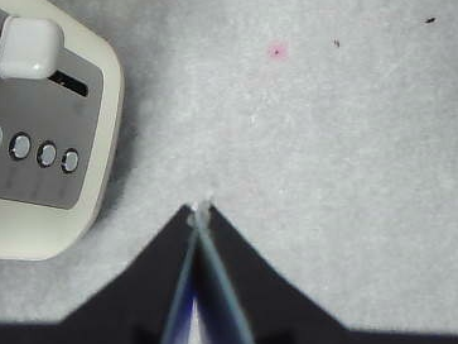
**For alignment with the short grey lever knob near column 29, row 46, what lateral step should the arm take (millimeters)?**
left 74 mm

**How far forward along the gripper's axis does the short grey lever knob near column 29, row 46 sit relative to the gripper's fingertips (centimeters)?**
11.4 cm

